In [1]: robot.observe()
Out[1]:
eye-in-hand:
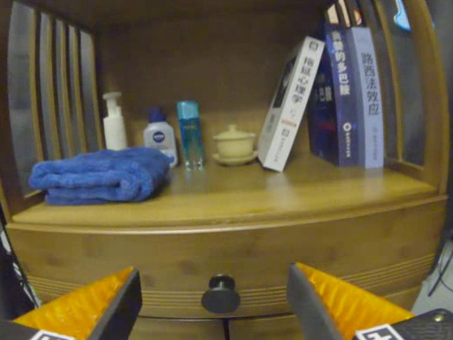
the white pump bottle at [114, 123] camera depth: 54.5 cm
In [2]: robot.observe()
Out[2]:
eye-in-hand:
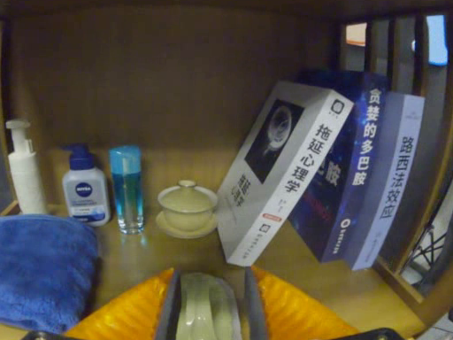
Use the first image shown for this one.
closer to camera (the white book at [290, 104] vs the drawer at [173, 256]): the drawer
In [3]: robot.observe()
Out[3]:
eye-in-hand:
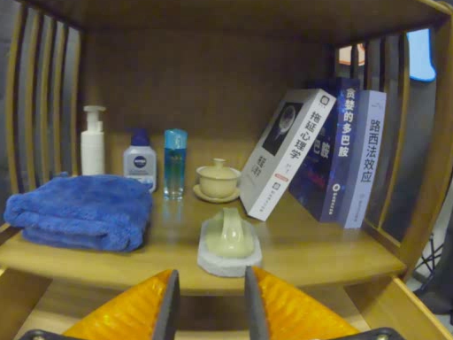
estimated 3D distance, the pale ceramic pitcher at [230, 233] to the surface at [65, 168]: 36.7 cm
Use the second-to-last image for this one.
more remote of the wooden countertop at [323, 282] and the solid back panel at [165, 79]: the solid back panel
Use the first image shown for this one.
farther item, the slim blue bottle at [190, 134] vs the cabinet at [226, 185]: the slim blue bottle
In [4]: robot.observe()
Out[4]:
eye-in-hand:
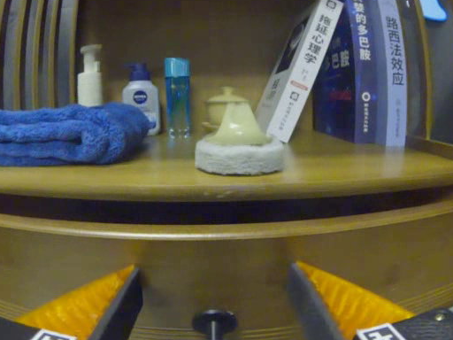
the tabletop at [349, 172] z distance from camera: 22.8 cm
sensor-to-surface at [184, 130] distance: 46.3 cm
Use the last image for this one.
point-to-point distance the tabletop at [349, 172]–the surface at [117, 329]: 21.1 cm
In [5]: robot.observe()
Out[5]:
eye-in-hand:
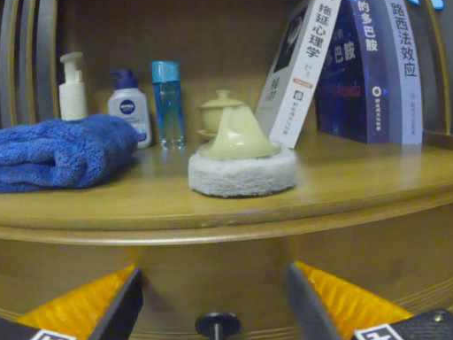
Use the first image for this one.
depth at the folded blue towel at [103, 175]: 33.6 cm
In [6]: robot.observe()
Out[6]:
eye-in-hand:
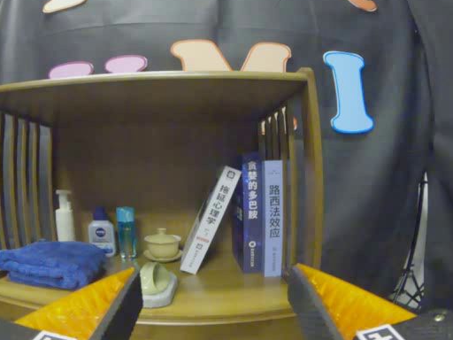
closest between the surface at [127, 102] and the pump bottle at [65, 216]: the surface at [127, 102]
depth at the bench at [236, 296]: 43.6 cm
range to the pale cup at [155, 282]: 41.5 cm
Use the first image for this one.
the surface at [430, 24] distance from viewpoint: 23.6 cm
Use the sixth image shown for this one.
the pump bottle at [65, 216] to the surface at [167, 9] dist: 78.1 cm
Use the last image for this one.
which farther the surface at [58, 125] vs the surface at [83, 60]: the surface at [83, 60]
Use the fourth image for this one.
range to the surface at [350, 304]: 10.0 cm
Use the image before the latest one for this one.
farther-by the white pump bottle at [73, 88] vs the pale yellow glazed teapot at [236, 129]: 20.4 cm
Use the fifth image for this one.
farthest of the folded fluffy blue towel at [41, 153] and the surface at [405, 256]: the folded fluffy blue towel at [41, 153]
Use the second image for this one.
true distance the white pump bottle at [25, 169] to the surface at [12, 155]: 3.0 cm
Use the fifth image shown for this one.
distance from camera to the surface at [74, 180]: 20.2 cm
